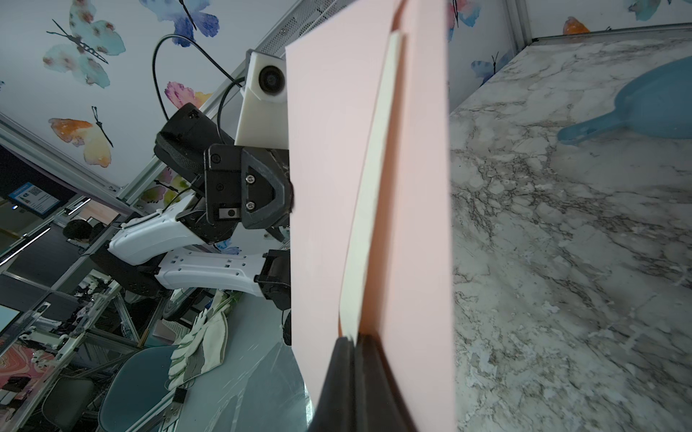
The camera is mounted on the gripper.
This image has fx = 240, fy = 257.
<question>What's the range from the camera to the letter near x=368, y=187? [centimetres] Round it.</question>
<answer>It's 7cm away.</answer>
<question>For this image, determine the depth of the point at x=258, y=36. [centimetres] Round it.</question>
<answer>That's 54cm.</answer>
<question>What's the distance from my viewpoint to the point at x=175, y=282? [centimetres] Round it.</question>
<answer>The camera is 40cm from the point at x=175, y=282.</answer>
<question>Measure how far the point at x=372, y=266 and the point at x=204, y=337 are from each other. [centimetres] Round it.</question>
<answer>Close to 79cm.</answer>
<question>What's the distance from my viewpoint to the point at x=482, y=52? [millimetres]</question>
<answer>Maybe 665mm.</answer>
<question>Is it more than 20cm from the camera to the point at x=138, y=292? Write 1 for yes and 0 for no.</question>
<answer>1</answer>
